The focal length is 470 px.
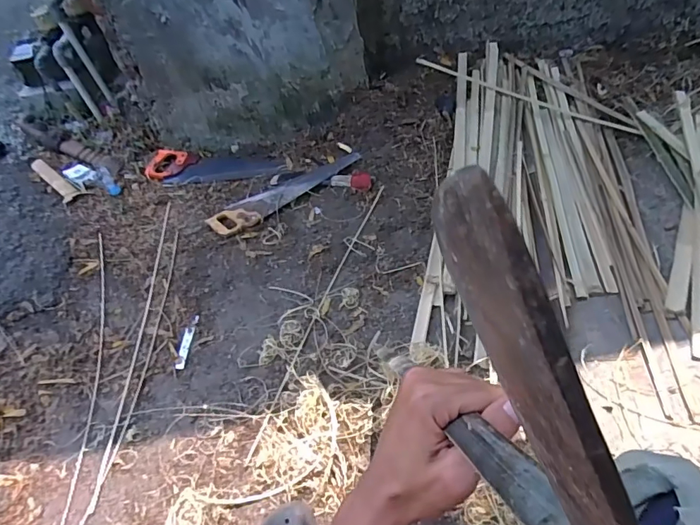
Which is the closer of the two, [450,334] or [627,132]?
[450,334]

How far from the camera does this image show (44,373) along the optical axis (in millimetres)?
1194

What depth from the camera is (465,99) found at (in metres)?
1.631

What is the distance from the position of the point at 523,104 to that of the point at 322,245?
2.836 ft

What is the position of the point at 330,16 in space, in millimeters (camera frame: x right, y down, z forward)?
(-54, -741, 1422)

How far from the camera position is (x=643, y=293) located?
1.114 metres

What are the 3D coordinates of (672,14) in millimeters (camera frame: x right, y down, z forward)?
(1323, -1017, 1833)

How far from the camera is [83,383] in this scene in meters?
1.164

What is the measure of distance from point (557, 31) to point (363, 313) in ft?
4.866

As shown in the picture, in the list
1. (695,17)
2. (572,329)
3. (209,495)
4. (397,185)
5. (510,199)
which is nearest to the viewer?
(209,495)

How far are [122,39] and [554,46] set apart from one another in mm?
1608

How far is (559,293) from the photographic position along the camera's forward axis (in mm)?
1113

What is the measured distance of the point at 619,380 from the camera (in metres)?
0.981

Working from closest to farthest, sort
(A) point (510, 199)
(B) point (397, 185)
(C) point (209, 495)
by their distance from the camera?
(C) point (209, 495) < (A) point (510, 199) < (B) point (397, 185)

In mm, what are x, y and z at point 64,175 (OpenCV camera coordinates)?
(-928, -286, 1615)

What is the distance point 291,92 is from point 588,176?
100.7 centimetres

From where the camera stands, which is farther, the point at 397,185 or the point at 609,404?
the point at 397,185

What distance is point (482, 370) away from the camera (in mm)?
1049

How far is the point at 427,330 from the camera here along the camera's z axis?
1137 millimetres

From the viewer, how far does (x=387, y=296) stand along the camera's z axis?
4.080ft

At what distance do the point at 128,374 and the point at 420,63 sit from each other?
4.359 ft

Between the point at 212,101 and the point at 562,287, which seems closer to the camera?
the point at 562,287

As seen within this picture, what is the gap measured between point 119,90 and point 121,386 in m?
1.217
